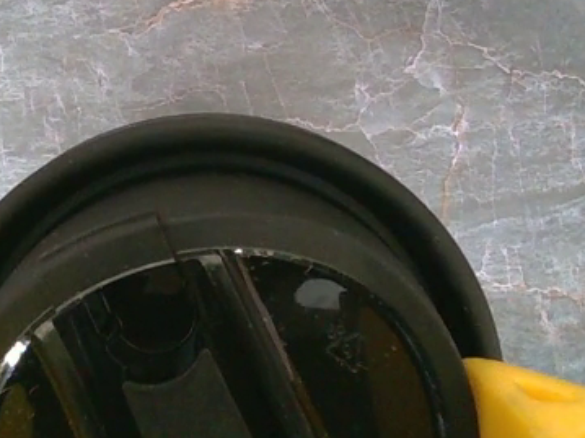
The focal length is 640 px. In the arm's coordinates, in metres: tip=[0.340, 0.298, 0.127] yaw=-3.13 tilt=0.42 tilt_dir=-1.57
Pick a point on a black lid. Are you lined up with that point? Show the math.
Black lid: at (212, 360)
Going straight down, the gripper lands at: (216, 392)
Error right in the picture ~ 0.000 m
Error up in the picture ~ 0.009 m
Picture right, in the arm's axes = (cos(yaw), sin(yaw)) = (cos(-3.13), sin(-3.13)) = (-1.000, -0.012)
Picture up, in the arm's axes = (-sin(yaw), cos(yaw)) = (0.012, -1.000)
Move = error right * picture right + error up * picture up = 0.000 * (-1.000, -0.012) + 0.009 * (0.012, -1.000) = (0.000, -0.009) m
New position = tip + move = (0.340, 0.298) + (0.000, -0.009) = (0.340, 0.289) m
Length of the move = sqrt(0.000**2 + (-0.009)**2) = 0.009 m
Lined up (within 0.02 m)? 0.009 < 0.02, so yes
